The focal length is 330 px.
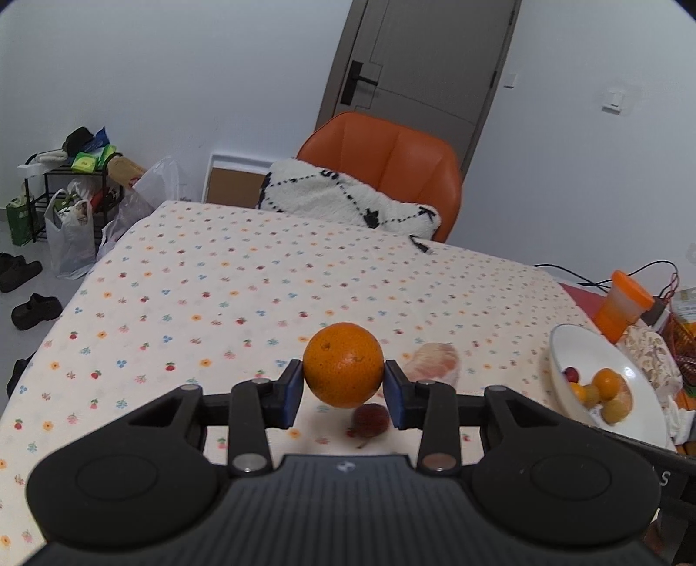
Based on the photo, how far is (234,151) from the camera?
1436 millimetres

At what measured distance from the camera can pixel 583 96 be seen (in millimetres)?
848

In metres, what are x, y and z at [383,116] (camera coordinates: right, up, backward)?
(0.185, 0.868, -1.445)

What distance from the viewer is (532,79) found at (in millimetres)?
1119

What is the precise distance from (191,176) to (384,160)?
108.4 centimetres

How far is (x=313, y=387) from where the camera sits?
0.466ft

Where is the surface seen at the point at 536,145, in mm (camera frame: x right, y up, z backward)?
(842, 644, -1145)

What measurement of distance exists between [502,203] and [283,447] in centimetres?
152.3

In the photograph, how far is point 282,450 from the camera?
0.559ft

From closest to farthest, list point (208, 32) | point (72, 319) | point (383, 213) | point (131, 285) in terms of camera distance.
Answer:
1. point (72, 319)
2. point (131, 285)
3. point (383, 213)
4. point (208, 32)

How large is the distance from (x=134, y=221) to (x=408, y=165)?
126.5 centimetres

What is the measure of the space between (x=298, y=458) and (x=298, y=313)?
8.70 inches

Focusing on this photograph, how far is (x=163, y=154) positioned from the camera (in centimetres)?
135.2

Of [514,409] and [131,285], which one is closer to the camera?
[514,409]

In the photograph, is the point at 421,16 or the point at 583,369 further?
the point at 421,16

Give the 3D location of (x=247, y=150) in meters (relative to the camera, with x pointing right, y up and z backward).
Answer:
(-0.487, 0.695, -1.446)

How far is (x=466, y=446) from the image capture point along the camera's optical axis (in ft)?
0.664

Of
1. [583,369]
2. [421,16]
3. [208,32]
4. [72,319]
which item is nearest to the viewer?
[72,319]

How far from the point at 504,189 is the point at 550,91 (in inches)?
21.57

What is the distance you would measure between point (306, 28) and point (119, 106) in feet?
3.298

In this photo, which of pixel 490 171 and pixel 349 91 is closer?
pixel 349 91

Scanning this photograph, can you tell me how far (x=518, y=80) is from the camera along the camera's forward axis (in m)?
1.215

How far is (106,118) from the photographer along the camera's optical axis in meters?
1.154
